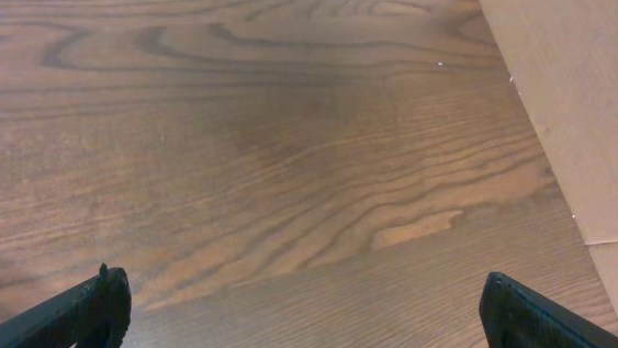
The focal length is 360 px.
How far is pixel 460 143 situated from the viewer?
1.466 ft

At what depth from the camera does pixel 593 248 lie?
0.448 m

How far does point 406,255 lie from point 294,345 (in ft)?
0.485

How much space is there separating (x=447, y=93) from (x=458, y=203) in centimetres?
14.6

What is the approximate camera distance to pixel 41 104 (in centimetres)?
33.3

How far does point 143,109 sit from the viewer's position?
0.356m

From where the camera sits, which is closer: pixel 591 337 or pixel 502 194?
pixel 591 337

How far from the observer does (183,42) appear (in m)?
0.389

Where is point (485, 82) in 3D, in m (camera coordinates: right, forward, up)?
(0.242, 0.487, 0.125)

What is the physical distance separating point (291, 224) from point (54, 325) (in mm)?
295

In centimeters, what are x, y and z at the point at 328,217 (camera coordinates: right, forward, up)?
(2.1, 37.3, -4.6)

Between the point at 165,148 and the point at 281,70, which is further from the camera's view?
the point at 281,70

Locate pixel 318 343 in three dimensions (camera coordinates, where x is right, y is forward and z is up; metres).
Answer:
(0.009, 0.335, -0.158)

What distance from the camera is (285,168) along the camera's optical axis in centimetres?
37.7

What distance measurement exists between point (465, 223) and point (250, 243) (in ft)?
0.814

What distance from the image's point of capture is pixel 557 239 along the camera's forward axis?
0.443m

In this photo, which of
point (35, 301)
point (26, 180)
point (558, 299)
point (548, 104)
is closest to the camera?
point (35, 301)

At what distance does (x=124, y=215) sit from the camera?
12.76 inches

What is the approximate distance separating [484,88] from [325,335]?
0.379 metres

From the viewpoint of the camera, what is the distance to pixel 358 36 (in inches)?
17.80

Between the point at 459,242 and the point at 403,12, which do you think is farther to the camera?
the point at 403,12

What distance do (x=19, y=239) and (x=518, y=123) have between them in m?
0.575

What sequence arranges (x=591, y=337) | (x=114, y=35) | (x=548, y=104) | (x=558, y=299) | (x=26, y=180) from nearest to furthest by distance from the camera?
(x=591, y=337), (x=26, y=180), (x=114, y=35), (x=558, y=299), (x=548, y=104)
